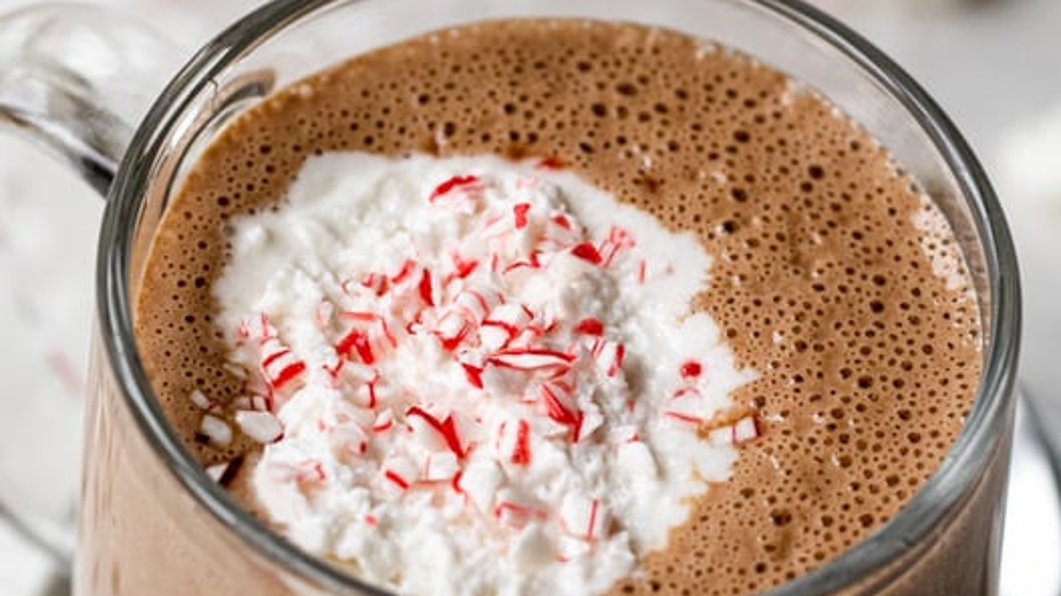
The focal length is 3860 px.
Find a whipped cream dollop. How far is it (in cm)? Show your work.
Pixel: (474, 377)
Opposite edges: (216, 284), (727, 470)
Size in pixels = √((727 − 216)² + (470 − 284)²) = 544 px
Physical size ≈ 4.7 cm
Distance = focal length × physical size / size in pixels = 3860 × 4.7 / 544 = 33.3 cm
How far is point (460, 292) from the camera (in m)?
0.337
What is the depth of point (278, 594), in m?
0.317
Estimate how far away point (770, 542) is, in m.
0.330
